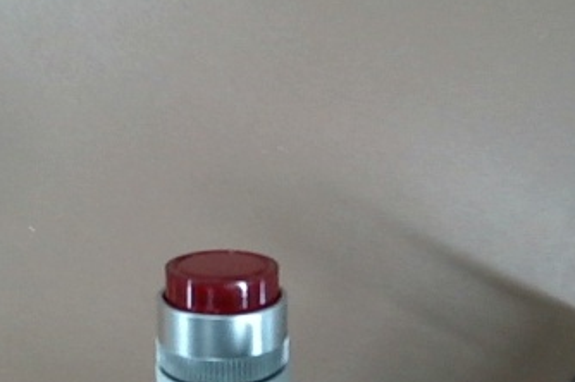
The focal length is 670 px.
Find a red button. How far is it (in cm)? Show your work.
Position in the image: (214, 283)
Edge pixels: (166, 282), (278, 282)
Span in pixels = 278 - 166 = 112 px
Actual span ≈ 2.2 cm
Depth = focal length × actual span / span in pixels = 670 × 2.2 / 112 = 13.2 cm
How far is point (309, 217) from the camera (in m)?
0.39
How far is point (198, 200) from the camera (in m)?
0.38
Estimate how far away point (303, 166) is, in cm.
38.4
